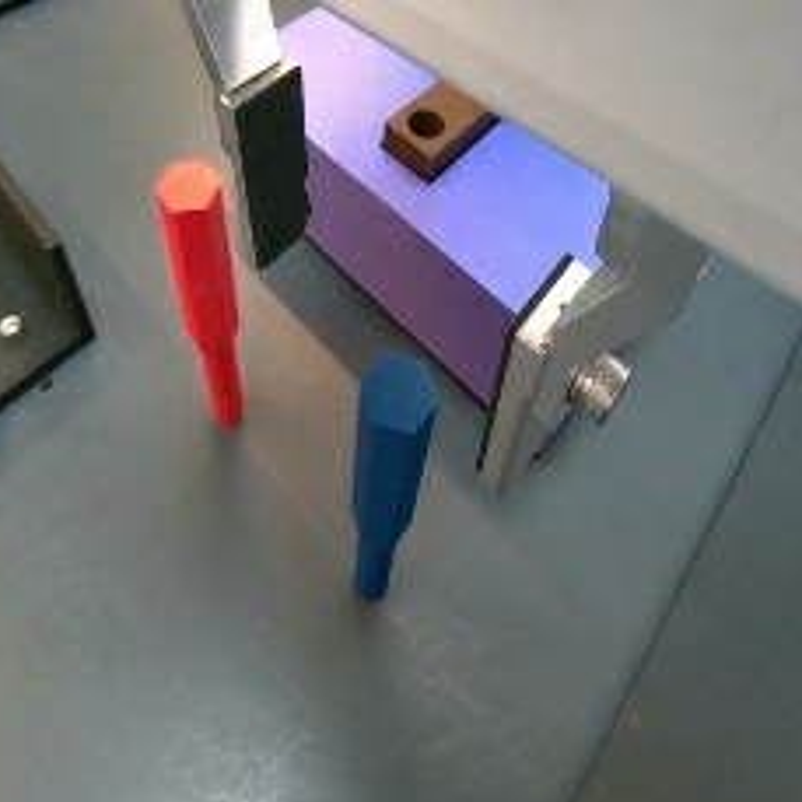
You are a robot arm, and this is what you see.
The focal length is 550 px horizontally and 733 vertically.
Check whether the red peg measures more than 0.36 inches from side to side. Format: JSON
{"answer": true}
